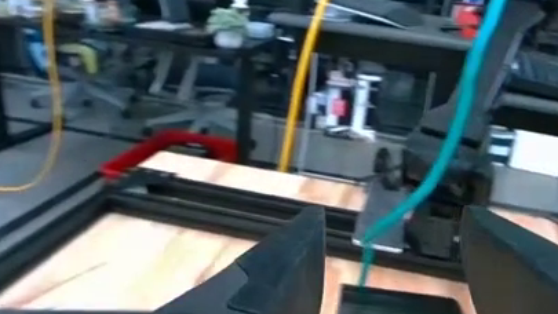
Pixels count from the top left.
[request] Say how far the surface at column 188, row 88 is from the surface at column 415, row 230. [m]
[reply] Just about 2.31 metres.
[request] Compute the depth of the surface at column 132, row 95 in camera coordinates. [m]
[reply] It's roughly 3.47 metres from the lens.
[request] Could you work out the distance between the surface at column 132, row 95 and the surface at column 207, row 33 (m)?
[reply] Roughly 1.89 metres.
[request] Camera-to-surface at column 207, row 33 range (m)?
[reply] The depth is 1.76 metres.
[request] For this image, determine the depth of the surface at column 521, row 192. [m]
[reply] Estimated at 2.50 metres.
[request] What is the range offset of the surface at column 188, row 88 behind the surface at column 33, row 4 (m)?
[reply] 0.76 metres.
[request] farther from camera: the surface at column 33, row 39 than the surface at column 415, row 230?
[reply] yep
